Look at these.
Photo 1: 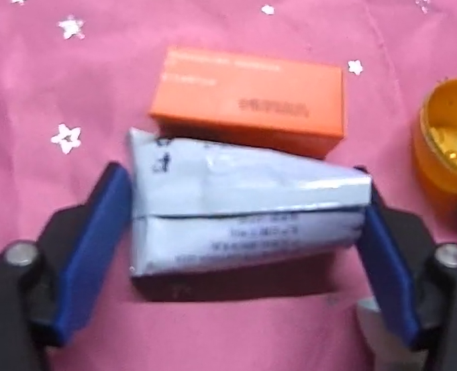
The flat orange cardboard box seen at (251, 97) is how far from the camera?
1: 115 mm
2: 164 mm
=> 1
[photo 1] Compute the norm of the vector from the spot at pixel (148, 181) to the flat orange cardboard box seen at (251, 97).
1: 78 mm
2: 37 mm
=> 2
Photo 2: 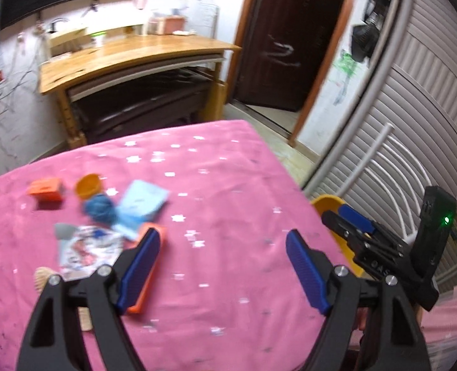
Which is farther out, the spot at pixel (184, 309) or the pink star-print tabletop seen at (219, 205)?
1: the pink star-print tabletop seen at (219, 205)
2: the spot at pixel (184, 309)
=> 1
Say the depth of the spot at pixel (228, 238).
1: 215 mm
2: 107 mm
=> 1
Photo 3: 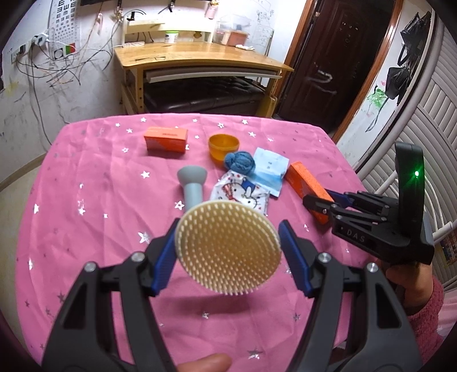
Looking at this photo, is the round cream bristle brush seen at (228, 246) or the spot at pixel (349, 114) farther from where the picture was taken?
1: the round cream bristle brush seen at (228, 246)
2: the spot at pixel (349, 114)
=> 2
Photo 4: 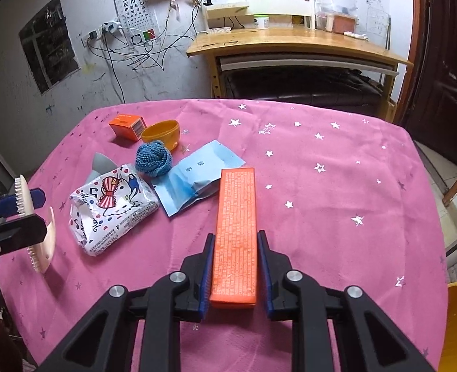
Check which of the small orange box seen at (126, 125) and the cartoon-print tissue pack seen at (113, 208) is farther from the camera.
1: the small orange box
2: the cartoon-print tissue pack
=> 1
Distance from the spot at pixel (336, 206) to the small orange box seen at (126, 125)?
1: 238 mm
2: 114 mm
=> 1
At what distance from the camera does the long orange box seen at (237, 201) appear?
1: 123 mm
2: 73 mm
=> 1
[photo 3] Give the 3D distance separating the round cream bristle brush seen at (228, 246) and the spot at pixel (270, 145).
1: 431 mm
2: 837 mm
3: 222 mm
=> 3
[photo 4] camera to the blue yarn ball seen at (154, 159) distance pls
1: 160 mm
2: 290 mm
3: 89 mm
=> 1
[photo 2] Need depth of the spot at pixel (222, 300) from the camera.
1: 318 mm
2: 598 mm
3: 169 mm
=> 3
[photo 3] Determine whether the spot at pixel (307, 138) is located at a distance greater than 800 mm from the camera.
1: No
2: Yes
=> 1
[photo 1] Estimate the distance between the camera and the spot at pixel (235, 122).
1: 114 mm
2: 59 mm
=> 1
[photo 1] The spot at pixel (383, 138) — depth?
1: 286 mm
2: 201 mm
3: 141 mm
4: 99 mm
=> 3
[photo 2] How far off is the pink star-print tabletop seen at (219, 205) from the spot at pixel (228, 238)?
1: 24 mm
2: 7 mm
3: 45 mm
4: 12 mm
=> 3
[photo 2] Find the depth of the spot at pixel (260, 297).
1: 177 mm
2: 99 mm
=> 1
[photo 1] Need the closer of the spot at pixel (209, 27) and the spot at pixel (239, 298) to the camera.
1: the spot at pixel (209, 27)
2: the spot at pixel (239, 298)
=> 2
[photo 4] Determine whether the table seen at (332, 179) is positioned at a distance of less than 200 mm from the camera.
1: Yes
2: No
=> 1
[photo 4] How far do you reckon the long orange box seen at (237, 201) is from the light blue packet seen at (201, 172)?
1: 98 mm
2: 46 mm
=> 2
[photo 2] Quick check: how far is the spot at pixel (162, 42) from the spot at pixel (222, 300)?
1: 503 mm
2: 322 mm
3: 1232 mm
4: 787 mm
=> 3
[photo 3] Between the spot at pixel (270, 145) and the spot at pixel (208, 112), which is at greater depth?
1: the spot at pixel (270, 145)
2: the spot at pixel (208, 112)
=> 2
